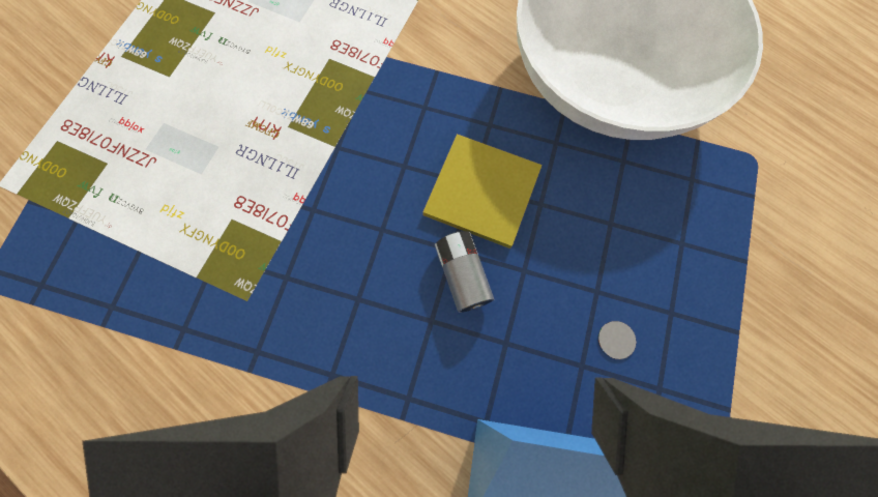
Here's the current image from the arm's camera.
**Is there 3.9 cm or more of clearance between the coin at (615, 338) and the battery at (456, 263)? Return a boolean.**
true

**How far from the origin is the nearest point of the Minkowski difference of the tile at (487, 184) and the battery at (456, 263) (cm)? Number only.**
0.5

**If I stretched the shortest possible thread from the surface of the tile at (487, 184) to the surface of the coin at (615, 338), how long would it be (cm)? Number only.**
8.3

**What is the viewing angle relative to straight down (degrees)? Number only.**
16

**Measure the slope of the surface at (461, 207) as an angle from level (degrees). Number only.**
0

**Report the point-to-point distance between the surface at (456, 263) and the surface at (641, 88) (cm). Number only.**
21.5

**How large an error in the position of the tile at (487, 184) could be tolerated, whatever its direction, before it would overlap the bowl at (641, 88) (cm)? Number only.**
3.8

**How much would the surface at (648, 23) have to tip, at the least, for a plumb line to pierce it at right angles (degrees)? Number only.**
32

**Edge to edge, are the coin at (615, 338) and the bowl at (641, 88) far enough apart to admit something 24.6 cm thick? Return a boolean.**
false

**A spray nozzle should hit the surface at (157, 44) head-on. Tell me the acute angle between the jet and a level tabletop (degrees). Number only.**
90

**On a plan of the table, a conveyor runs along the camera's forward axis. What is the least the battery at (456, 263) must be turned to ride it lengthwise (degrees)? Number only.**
23

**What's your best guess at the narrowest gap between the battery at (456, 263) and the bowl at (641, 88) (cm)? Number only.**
10.6

